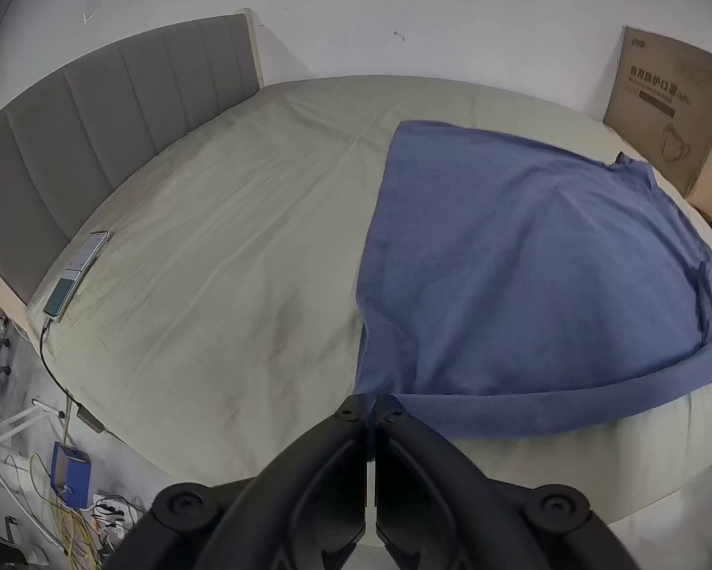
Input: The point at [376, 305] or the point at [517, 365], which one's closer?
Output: the point at [517, 365]
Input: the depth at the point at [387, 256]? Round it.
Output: roughly 23 cm
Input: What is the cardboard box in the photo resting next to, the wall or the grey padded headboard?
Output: The wall.
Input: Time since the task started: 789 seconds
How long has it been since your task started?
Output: It has been 789 seconds since the task started.
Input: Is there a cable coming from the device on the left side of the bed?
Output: Yes, a dark cable runs from the end of the device.
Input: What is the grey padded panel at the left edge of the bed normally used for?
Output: It is a headboard, normally used to support someone's back when they sit up in bed.
